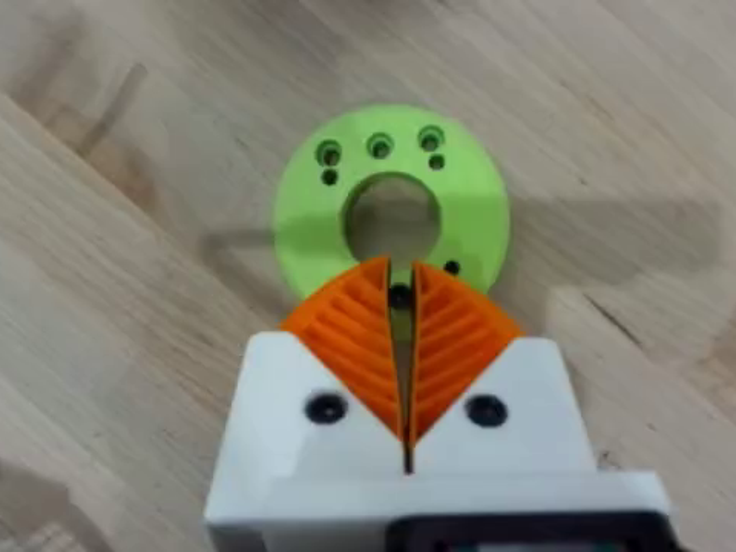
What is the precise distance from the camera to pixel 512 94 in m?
0.224

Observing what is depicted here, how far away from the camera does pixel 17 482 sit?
0.242 m

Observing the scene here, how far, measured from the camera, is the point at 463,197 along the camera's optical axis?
21.4cm

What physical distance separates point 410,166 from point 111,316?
13.8 cm

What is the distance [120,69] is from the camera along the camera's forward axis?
9.19 inches

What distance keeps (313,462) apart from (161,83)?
0.589ft

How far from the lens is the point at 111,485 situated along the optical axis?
0.785 feet

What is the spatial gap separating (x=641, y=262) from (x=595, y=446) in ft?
0.253

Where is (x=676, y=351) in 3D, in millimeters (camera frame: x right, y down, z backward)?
(125, 31, -223)

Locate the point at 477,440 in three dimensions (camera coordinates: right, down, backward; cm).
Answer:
(2.4, 3.6, -12.4)

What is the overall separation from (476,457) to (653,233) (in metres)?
0.149

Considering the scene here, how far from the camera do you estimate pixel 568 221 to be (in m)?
0.224

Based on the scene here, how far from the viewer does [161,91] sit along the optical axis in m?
0.233

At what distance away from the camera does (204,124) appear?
0.232 meters

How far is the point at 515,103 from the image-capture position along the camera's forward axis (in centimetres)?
22.4

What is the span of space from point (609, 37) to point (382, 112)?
98 millimetres

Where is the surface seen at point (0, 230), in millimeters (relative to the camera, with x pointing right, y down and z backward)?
(-152, -19, -239)
